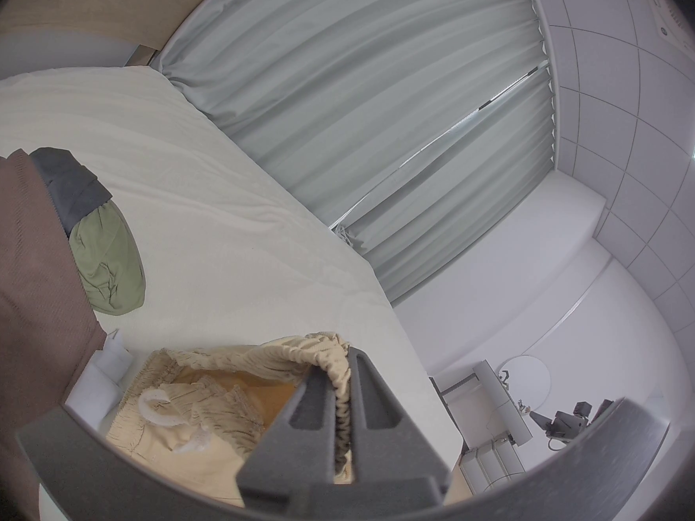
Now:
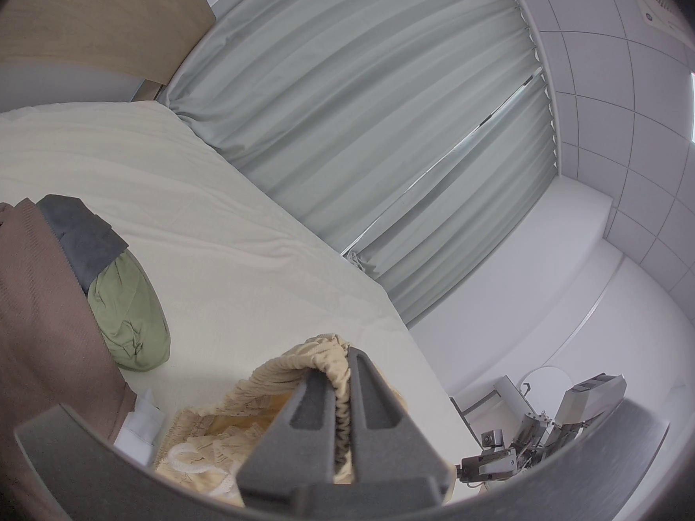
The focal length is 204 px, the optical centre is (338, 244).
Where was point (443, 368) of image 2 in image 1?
[425, 348]
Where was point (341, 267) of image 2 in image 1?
[328, 240]
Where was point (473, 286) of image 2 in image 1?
[459, 270]
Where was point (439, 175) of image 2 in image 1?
[432, 155]
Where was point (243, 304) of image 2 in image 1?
[222, 261]
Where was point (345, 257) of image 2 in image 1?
[333, 231]
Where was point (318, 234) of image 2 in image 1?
[307, 206]
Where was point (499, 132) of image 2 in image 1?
[497, 119]
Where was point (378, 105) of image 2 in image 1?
[375, 79]
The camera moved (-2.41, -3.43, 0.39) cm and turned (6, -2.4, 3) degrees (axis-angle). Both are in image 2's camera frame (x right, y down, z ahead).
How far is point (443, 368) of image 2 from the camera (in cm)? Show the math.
In image 1: (425, 348)
Lens distortion: too large to triangulate
Estimated depth ≈ 181.8 cm
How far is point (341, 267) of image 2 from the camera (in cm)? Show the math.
In image 1: (328, 240)
Lens distortion: small
Corrected for the turn = (328, 240) rotated by (-6, 2.4, -3) degrees = (337, 262)
Disparity in y = 262 - 267 = -5 px, too small to triangulate
Estimated depth ≈ 117.7 cm
